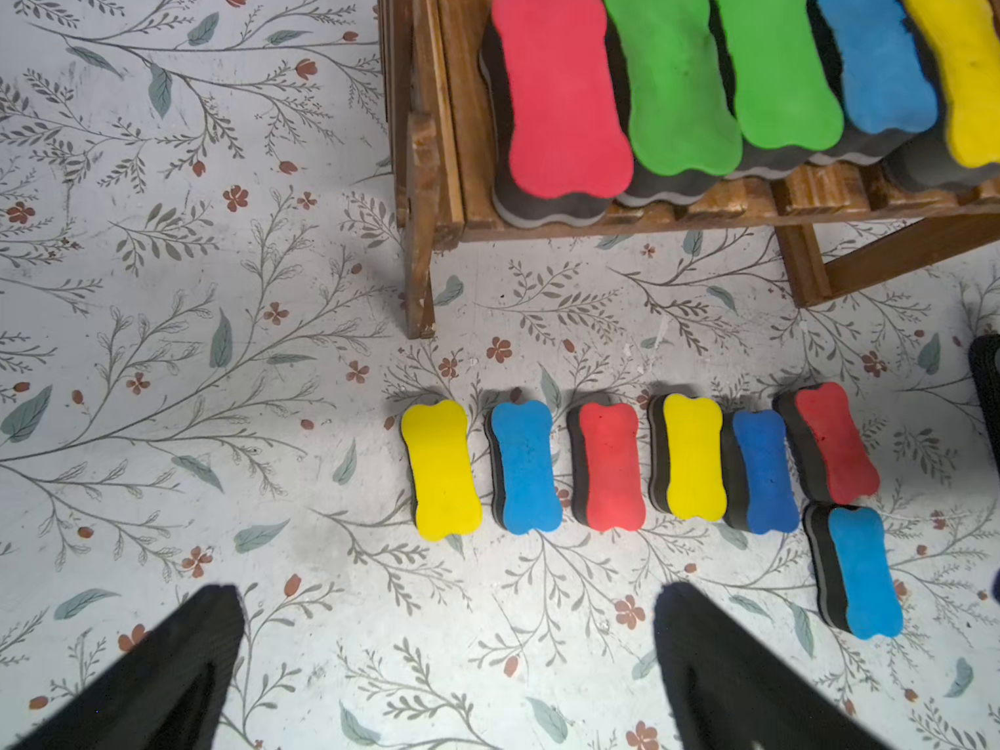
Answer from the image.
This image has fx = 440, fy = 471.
Which way to the blue eraser at 526,502 from the tool tip, left or right?
(a) right (b) left
Answer: (a)
How far must the end effector travel sideways and vertically to aim directly at the red eraser at 569,147?
(a) 3.7 cm right; 8.1 cm down (b) 3.7 cm right; 8.1 cm up (c) 3.7 cm left; 8.1 cm up (d) 3.7 cm left; 8.1 cm down
Answer: (b)
Would moving the gripper 27 cm in its pointing direction leave it still before the yellow eraser at 434,426?
(a) Yes (b) No
Answer: (b)
How far to the left or right of where the gripper is pointing is the yellow eraser at 434,426?
Answer: 0.3 cm left
How much distance separates the camera from the blue eraser at 526,502?
(a) 15.9 cm (b) 25.5 cm
Answer: (b)
